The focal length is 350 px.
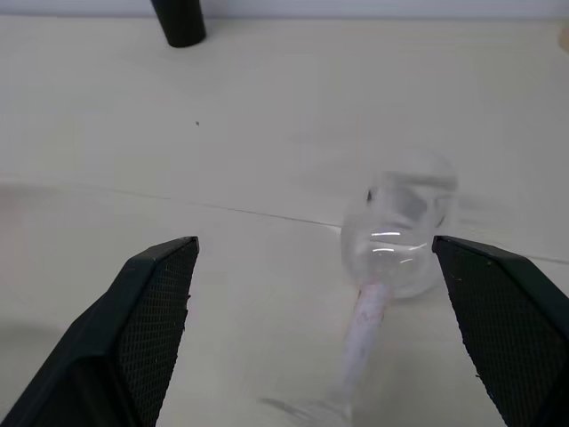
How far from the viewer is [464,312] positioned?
0.09 meters

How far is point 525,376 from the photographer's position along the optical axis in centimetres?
6.5

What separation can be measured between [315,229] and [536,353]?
236mm

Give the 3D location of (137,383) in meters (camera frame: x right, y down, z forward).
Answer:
(-0.025, 0.031, 0.063)

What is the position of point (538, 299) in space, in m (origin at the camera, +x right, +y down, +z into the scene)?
(0.048, 0.016, 0.064)

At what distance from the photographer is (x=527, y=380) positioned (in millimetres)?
64

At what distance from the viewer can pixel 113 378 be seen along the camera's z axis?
5.7 centimetres

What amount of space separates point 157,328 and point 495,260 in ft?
0.24

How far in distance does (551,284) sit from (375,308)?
0.554ft

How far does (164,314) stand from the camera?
0.08 meters

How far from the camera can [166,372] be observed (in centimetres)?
7.6

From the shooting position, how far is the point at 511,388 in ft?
0.22

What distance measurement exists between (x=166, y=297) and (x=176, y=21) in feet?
1.78

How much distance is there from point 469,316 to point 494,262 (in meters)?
0.02

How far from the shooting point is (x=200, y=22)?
20.93 inches

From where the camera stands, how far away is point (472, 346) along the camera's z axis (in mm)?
82

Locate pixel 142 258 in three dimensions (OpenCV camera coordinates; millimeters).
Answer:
(-29, 10, 76)

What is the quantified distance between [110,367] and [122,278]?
1.8 cm
